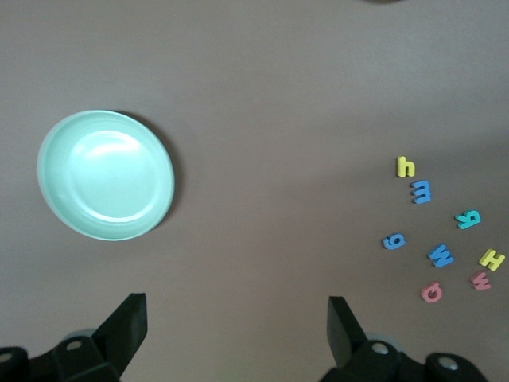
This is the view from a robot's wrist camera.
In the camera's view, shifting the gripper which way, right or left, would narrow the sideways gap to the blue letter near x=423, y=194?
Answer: right
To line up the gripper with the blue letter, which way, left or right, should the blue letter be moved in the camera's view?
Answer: left
